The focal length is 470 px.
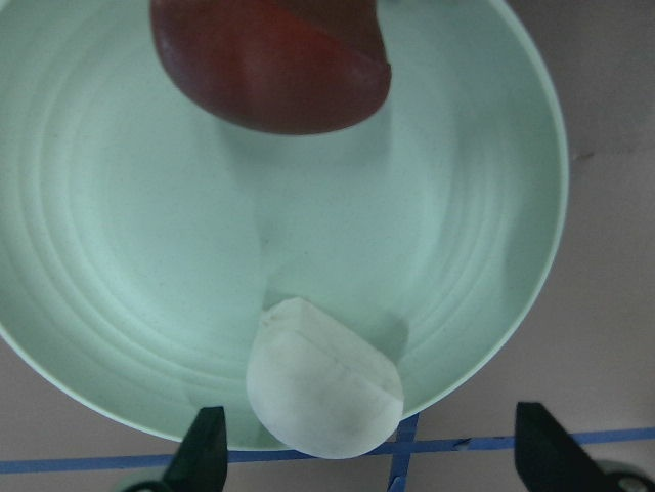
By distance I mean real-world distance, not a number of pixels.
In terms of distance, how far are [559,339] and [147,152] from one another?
19.7 cm

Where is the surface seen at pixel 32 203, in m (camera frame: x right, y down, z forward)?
(-0.099, -0.015, 0.157)

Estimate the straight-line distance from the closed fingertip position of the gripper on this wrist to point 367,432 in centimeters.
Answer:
1.9

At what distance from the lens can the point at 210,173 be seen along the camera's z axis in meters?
0.165

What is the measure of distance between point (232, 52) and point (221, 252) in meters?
0.090

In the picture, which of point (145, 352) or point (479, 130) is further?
point (145, 352)

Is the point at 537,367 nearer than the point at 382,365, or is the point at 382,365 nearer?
the point at 382,365

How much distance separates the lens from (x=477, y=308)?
188 mm

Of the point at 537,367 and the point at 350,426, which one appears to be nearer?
the point at 350,426

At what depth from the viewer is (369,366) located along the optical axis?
0.587ft

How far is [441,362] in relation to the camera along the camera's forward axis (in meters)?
0.197

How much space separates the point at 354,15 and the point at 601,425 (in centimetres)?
25.6

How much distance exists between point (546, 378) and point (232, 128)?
0.631 ft

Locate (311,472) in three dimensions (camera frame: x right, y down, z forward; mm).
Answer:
(-10, 122, 259)

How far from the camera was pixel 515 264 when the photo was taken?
0.575 feet

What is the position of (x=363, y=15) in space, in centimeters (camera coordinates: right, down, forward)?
(0.8, -5.6, 11.5)

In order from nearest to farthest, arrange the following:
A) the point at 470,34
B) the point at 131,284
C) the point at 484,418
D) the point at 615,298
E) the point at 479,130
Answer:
the point at 470,34 → the point at 479,130 → the point at 131,284 → the point at 615,298 → the point at 484,418

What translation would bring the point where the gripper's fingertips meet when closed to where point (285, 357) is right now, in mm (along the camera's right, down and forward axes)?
(-28, -19, 7)

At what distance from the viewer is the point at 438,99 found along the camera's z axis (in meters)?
0.156

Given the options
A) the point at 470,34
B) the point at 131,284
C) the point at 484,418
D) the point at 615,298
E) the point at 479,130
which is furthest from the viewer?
the point at 484,418

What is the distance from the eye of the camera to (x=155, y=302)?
0.187 metres

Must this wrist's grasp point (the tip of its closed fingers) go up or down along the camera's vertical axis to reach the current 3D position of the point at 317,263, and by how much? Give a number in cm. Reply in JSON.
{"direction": "up", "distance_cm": 5.1}

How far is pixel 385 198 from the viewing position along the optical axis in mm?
175

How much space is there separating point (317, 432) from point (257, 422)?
0.042m

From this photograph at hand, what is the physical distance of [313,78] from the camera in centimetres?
11.1

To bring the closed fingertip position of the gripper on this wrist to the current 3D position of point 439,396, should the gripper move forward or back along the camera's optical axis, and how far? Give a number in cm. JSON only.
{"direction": "forward", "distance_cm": 3.5}

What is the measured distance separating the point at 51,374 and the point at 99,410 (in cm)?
2.3
